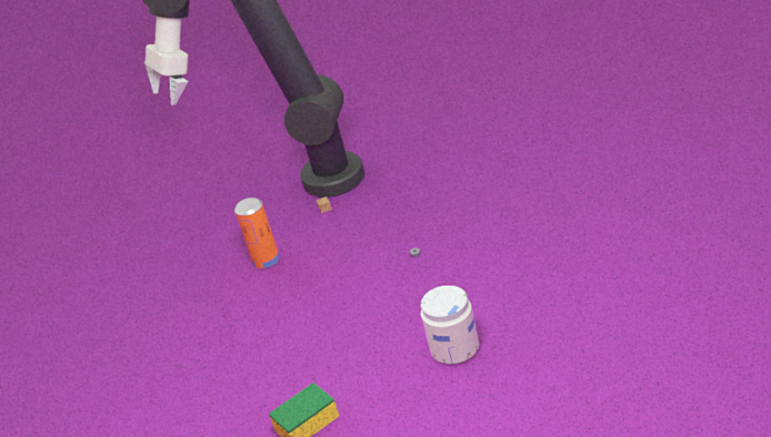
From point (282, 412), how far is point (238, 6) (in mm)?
789

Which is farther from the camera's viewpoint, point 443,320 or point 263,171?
point 263,171

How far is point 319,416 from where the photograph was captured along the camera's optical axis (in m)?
1.66

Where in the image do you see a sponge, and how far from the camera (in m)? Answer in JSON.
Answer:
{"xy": [305, 413], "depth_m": 1.653}

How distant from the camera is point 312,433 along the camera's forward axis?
1.66m

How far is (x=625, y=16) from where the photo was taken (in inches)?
102.22

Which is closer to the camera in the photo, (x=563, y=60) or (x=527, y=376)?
(x=527, y=376)

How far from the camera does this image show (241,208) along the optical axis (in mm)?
1996

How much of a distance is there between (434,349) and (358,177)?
0.59 metres

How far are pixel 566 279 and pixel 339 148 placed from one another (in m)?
0.59

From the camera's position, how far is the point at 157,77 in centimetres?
222.0

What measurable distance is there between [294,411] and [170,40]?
2.802 ft

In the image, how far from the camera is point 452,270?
1931 mm

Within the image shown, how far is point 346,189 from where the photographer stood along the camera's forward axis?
220.8cm

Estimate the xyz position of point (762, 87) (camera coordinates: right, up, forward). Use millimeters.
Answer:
(772, 267, 2211)

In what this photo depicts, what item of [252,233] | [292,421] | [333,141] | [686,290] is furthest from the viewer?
[333,141]

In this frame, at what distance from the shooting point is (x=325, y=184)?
2195 mm

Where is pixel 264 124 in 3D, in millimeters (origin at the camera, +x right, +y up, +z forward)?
(-285, 221, 2535)
